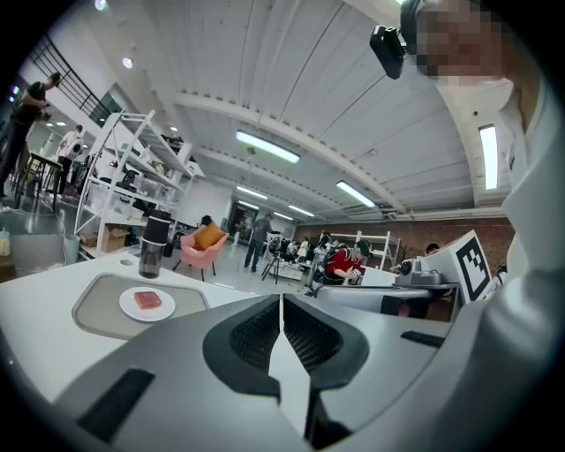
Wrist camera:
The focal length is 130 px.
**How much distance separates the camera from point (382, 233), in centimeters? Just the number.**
350.7

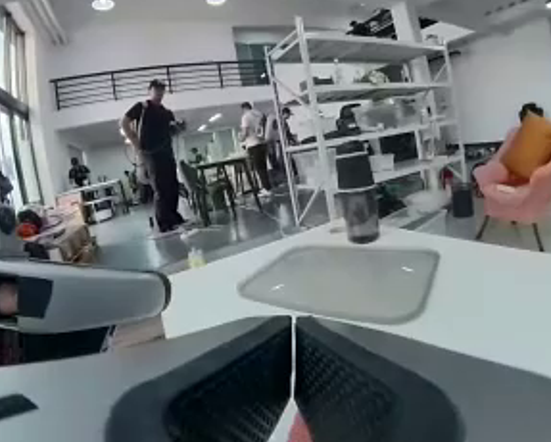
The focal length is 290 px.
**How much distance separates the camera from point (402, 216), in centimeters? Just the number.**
251.6

